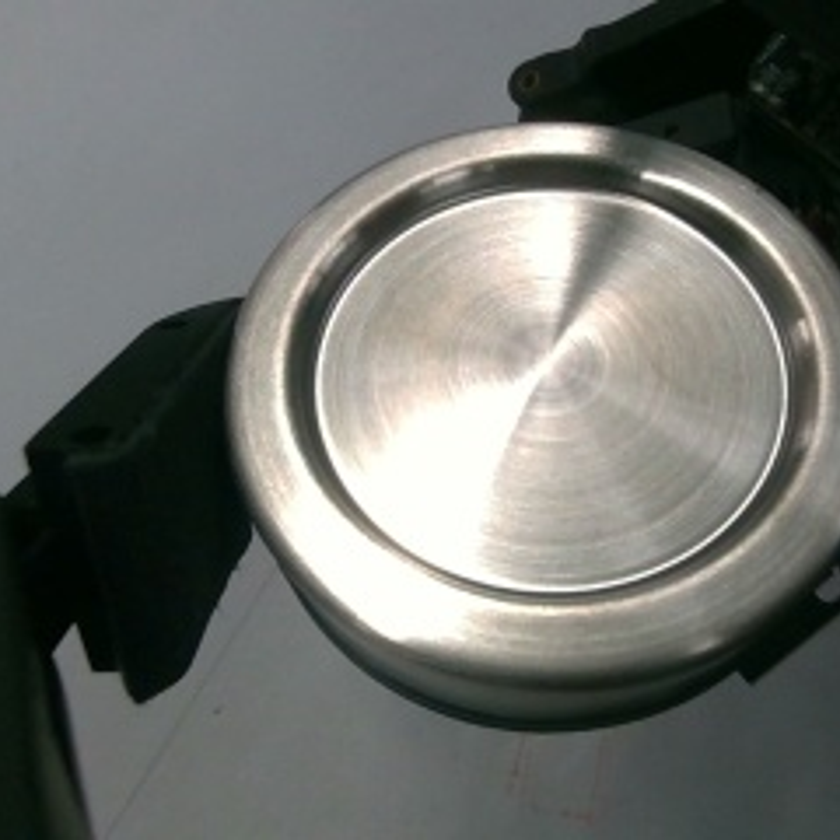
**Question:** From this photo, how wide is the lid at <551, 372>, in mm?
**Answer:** 72

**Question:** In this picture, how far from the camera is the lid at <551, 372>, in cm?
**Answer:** 8.8

